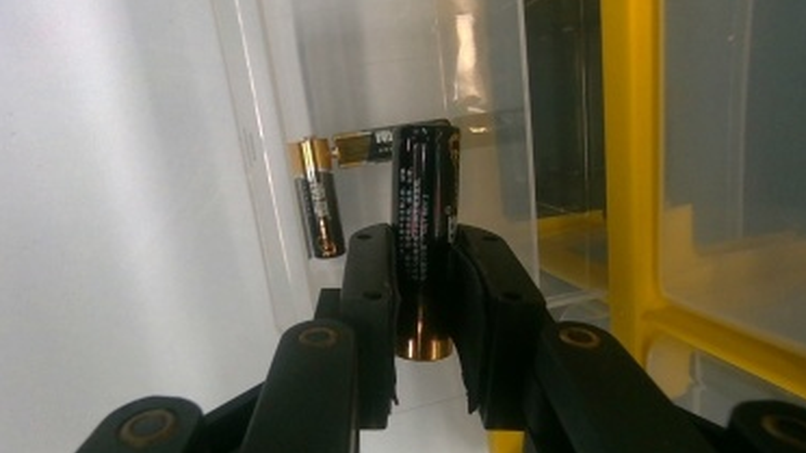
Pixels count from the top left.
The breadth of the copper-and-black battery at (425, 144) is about 0.5 inches.
